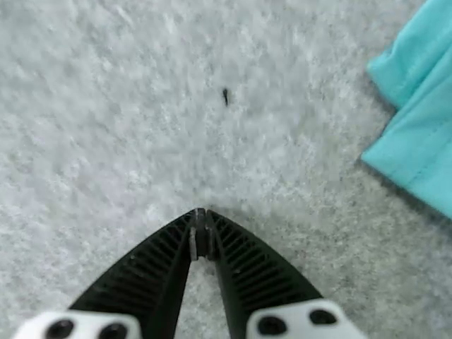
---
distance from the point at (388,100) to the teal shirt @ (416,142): 17 millimeters
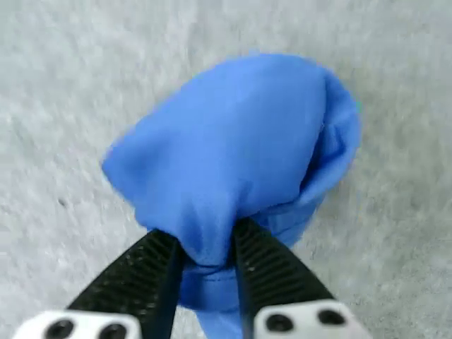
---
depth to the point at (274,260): 99 millimeters
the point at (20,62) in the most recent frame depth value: 298 millimeters
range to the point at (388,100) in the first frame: 113 millimeters
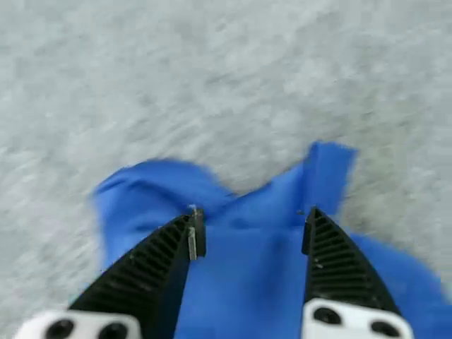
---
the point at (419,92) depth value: 208 millimeters
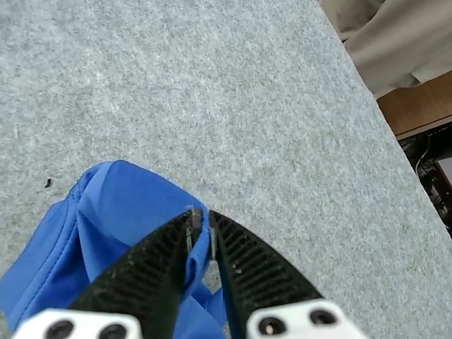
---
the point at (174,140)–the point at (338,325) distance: 257 millimeters
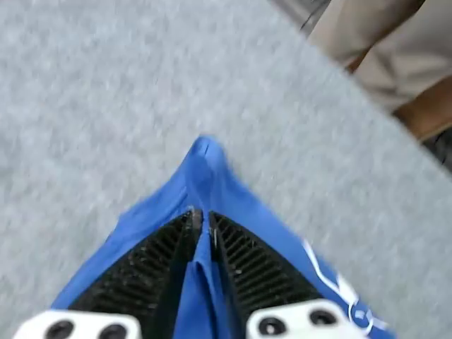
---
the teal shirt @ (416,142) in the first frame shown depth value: 112 millimeters
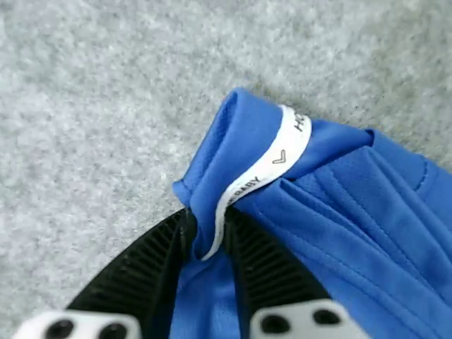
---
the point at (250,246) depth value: 104 millimeters
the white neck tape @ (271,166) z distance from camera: 128 millimeters
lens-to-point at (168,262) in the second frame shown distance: 101 millimeters
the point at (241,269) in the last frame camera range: 95 millimeters
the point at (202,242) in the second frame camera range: 122 millimeters
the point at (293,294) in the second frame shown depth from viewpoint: 85 millimeters
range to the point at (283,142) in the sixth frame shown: 127 millimeters
